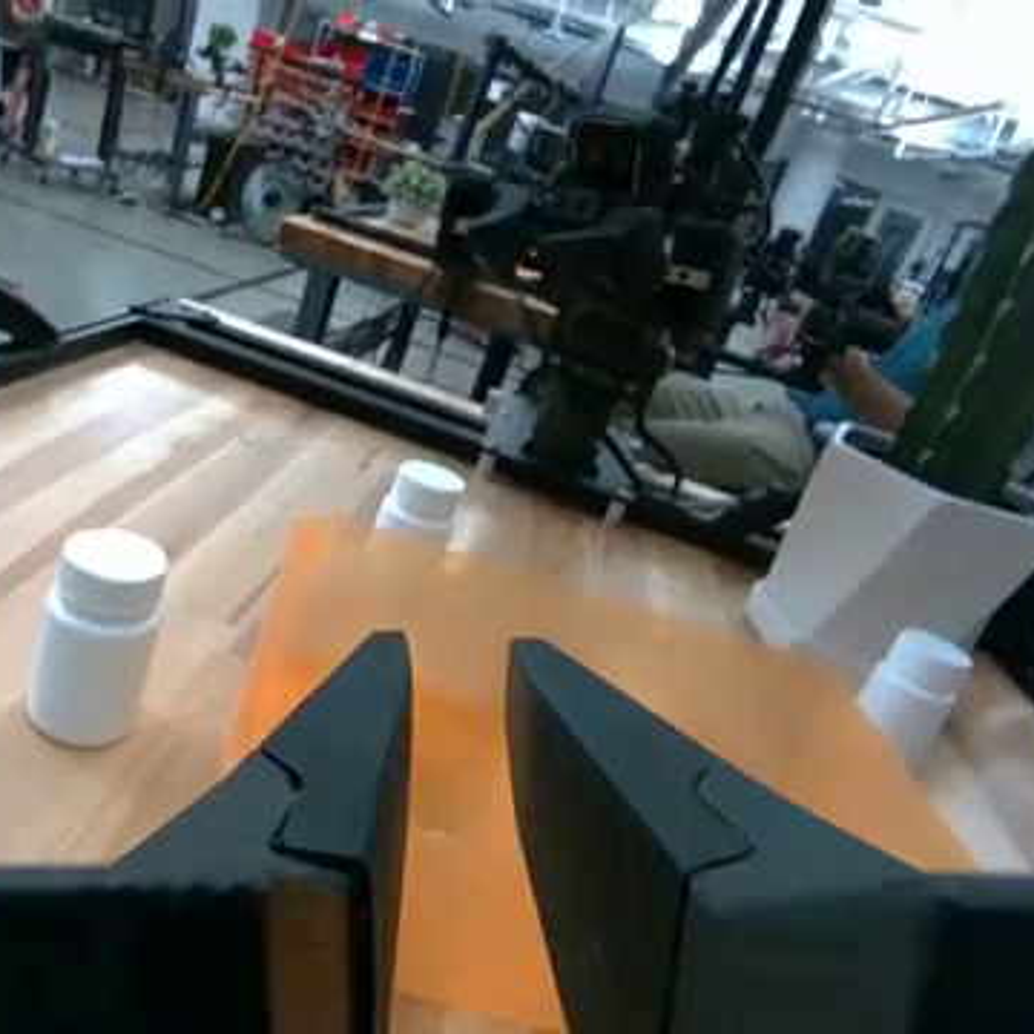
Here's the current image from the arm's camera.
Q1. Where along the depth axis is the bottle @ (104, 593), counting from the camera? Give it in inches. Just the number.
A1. 12.1

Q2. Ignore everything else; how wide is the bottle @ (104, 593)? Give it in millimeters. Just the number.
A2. 36

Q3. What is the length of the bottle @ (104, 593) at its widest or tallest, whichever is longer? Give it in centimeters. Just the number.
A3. 7.9

